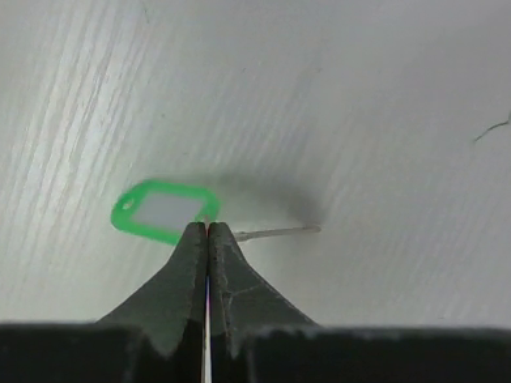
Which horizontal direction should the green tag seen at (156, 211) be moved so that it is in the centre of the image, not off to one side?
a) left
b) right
b
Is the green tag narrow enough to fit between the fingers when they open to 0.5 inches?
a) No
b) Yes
a
